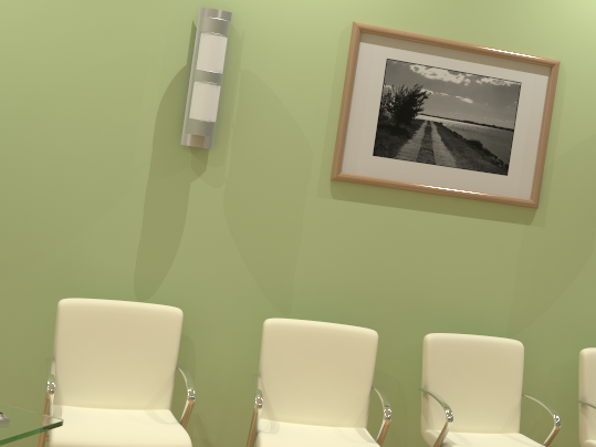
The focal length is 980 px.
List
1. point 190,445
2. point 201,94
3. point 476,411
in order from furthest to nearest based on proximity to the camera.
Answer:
point 476,411, point 201,94, point 190,445

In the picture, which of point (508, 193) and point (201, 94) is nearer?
point (201, 94)

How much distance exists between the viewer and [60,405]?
12.8 ft

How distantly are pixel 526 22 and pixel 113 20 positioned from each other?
6.00ft

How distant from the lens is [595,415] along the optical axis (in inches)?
172

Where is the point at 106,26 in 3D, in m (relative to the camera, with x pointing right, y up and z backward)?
(-0.78, 0.81, -4.09)

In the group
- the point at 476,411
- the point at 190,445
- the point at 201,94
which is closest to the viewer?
the point at 190,445

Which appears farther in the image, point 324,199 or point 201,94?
point 324,199

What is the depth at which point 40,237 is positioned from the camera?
4125 mm

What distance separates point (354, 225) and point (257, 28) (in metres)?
0.95

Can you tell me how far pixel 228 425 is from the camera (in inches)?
171

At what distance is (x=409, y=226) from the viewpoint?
173 inches

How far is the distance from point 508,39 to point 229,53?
1.27 m

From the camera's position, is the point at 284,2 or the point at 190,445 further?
the point at 284,2

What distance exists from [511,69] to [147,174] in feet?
5.55

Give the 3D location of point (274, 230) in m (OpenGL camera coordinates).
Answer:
(-0.10, -0.03, -4.29)

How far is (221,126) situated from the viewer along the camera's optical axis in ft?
13.8

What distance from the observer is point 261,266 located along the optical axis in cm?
430

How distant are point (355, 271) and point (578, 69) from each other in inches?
55.7

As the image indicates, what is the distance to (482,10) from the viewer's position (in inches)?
172

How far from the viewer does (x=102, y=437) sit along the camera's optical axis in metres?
3.54

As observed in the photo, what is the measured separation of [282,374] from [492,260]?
1.13 meters

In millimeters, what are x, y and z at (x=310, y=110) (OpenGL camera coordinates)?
(54, 493, -4268)
